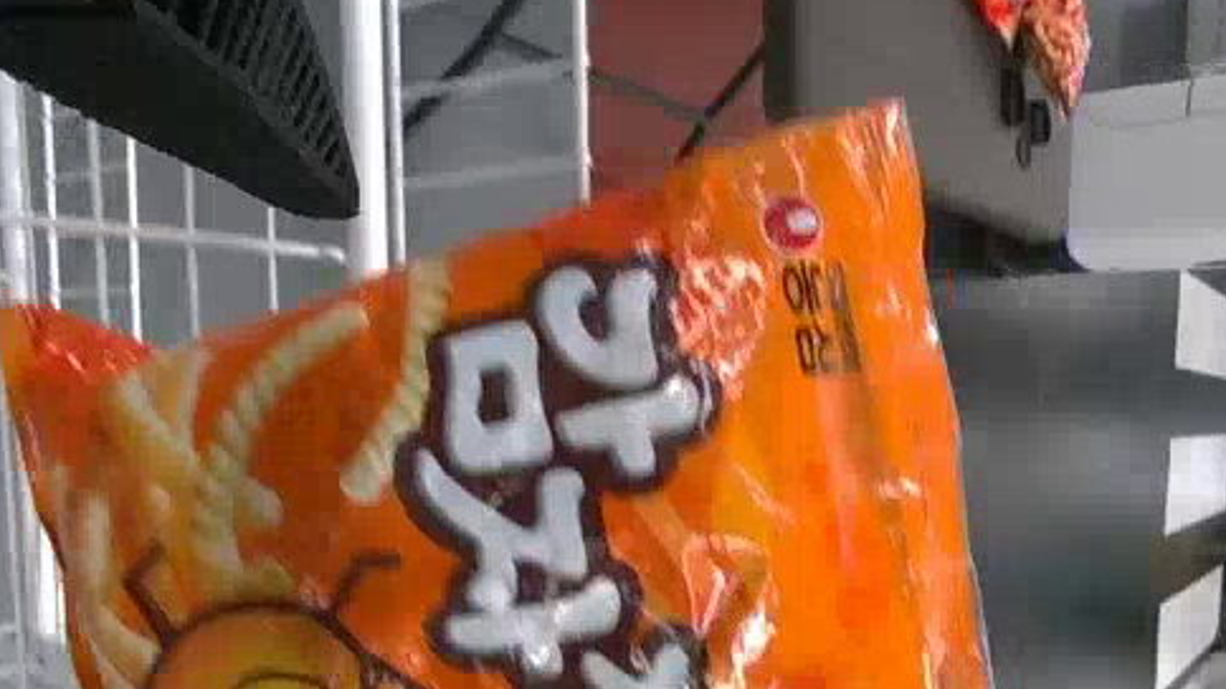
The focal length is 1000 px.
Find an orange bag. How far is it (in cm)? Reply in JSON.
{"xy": [771, 550], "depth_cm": 21.5}
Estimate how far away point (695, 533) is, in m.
0.21
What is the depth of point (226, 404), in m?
0.22
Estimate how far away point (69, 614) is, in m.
0.23
